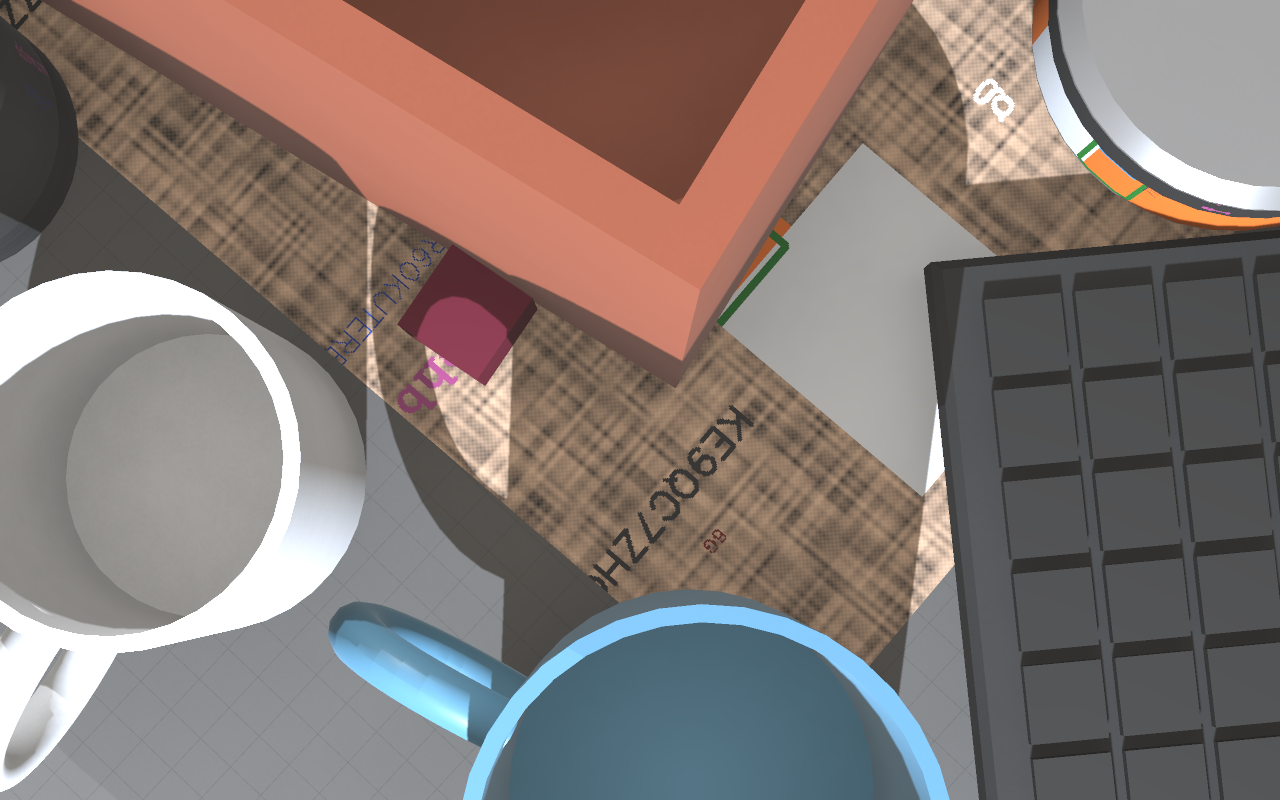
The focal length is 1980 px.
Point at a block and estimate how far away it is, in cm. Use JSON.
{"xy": [468, 315], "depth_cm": 40.7}
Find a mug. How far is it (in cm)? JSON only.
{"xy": [152, 485], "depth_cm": 42.1}
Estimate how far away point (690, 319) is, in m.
0.29
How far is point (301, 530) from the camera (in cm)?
35.7
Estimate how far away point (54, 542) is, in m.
0.40
